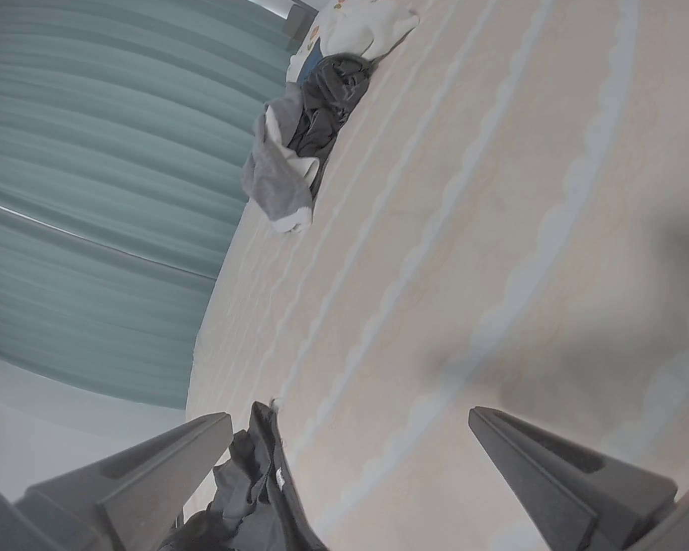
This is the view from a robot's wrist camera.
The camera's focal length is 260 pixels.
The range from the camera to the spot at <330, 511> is 0.156 m.
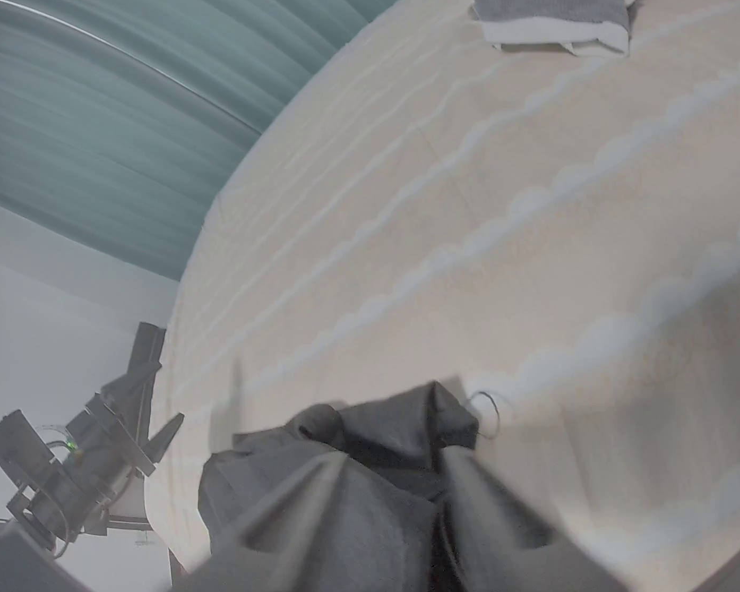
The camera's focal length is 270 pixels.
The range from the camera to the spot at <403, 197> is 0.206 m.
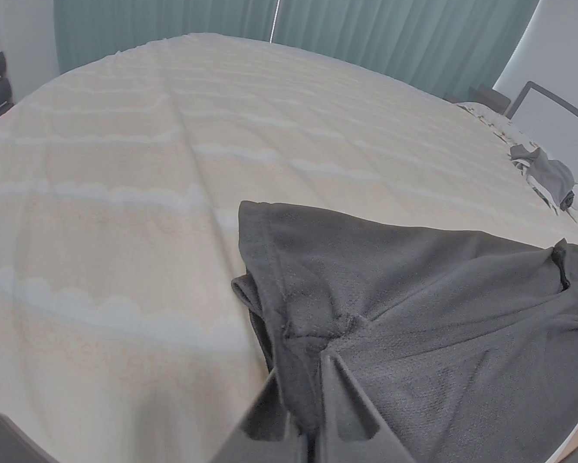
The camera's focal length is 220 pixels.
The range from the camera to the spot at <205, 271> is 0.110 m.
